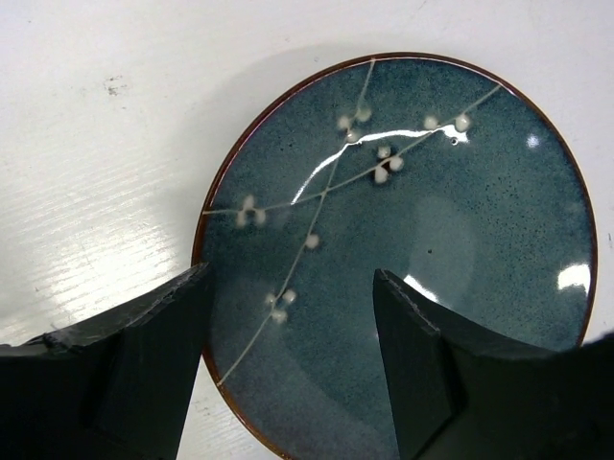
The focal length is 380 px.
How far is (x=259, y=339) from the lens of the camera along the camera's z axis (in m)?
0.180

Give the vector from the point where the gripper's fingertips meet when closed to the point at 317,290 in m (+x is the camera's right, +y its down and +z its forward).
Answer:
(0.011, 0.013, 0.044)

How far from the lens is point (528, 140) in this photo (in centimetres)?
20.1

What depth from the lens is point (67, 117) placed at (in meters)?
0.180

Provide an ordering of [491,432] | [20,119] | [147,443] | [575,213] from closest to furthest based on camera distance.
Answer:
[491,432]
[147,443]
[20,119]
[575,213]

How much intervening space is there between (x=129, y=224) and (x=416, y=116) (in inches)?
6.15

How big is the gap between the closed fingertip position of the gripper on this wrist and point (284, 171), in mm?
60

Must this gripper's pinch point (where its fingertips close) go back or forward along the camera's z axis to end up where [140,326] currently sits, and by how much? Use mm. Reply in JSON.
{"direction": "back", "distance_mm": 63}

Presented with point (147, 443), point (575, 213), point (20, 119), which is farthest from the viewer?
point (575, 213)

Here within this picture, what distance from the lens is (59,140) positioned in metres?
0.180

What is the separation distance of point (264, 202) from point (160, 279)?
0.221 feet

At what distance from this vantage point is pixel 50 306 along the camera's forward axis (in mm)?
183

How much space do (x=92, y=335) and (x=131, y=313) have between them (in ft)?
0.049

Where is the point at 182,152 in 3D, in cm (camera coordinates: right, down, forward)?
(-6.3, -4.1, 19.2)

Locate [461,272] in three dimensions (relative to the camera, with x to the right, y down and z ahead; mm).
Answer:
(85, 21, 206)

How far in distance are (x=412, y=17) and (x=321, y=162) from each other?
103 millimetres

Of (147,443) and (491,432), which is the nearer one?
(491,432)

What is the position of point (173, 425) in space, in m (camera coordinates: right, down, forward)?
(-0.039, 0.056, 0.108)

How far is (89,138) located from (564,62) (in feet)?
0.916

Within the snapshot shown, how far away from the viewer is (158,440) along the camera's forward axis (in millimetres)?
97

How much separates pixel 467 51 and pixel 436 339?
0.203 metres

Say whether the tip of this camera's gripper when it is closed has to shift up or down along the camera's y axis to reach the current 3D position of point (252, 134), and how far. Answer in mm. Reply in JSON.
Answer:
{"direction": "up", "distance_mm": 63}

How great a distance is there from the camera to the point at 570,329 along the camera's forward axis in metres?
0.205

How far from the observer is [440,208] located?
0.669ft

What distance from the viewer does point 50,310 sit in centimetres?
18.3

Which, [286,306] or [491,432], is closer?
[491,432]

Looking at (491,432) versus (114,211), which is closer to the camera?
(491,432)
